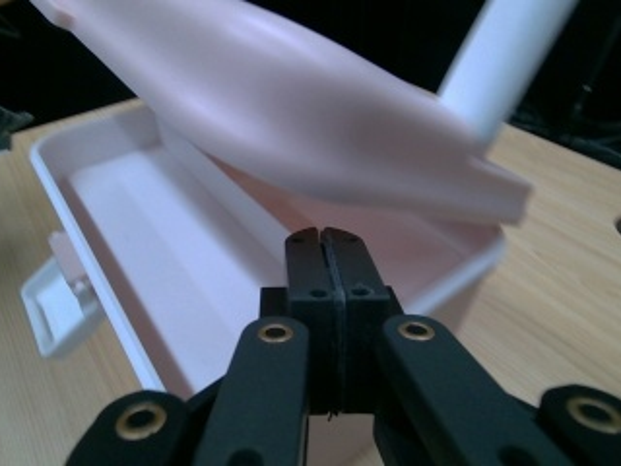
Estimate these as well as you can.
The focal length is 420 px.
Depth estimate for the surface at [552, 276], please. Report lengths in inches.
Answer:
The surface at [552, 276] has a depth from the camera of 13.6 inches.
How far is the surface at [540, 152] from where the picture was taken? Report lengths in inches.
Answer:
From the lens, the surface at [540, 152] is about 19.2 inches away.
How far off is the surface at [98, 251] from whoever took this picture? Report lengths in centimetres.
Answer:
Looking through the camera, the surface at [98, 251] is about 20.2 centimetres away.
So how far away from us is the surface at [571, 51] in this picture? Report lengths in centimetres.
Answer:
The distance between the lens and the surface at [571, 51] is 176.9 centimetres.
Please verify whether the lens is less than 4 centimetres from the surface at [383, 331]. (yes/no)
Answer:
no
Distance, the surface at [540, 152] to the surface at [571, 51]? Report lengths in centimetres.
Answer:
Measured in 3D, the distance from the surface at [540, 152] to the surface at [571, 51] is 164.7 centimetres.
